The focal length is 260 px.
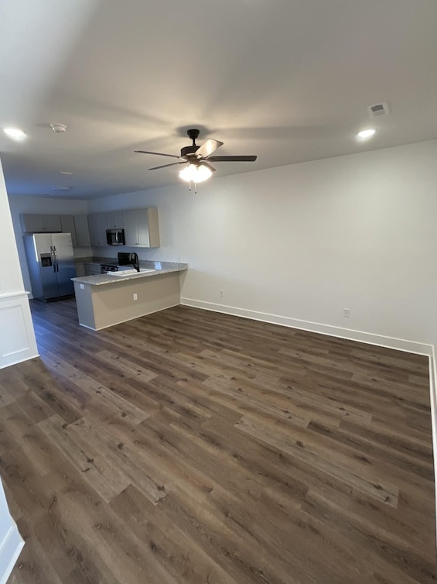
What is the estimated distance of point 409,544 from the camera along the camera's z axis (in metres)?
1.43

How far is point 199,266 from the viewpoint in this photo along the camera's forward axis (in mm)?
5374

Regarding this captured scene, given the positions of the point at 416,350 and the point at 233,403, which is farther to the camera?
the point at 416,350

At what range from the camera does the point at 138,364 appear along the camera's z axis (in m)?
3.24

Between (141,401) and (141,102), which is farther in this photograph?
(141,401)

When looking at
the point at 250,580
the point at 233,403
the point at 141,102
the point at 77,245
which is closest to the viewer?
the point at 250,580

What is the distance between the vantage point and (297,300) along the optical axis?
14.1 feet

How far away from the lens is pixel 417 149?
3.04 meters

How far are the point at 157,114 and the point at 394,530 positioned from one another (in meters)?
3.21

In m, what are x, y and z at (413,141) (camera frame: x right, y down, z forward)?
(2.19, -1.70, 3.00)

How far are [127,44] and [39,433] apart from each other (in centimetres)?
281

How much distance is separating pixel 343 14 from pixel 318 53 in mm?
274

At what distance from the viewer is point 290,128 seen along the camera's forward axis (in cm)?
250

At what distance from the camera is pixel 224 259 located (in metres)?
4.98

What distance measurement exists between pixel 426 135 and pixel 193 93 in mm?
2572

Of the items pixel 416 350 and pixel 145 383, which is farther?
pixel 416 350

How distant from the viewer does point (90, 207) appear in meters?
7.49

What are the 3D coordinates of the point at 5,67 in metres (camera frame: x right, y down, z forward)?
(-1.21, -1.27, 1.42)

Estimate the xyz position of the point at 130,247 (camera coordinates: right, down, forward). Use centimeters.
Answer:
(-230, -115, 664)

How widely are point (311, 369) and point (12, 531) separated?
2822mm

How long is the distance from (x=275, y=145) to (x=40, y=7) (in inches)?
96.1

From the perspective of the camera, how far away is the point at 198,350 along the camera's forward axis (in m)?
3.63

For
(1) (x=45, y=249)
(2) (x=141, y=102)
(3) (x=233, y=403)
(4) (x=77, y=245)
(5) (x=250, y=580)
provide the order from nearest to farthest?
1. (5) (x=250, y=580)
2. (2) (x=141, y=102)
3. (3) (x=233, y=403)
4. (1) (x=45, y=249)
5. (4) (x=77, y=245)
